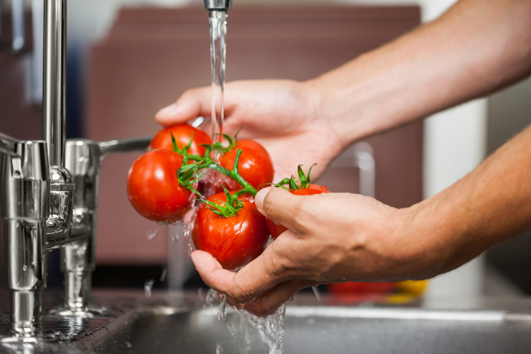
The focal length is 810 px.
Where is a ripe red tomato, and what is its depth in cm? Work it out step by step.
Pixel: (231, 233)
Edges: (194, 226), (267, 239)
Size in pixels = sqrt((267 - 194)^2 + (239 - 226)^2) = 74 px
Actual size: about 6.0 cm
Distance from the camera = focal length * actual size / size in pixels = 810 * 6.0 / 74 = 65.7 cm
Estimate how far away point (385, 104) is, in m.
0.83
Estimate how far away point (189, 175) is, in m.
0.69
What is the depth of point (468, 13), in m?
0.82
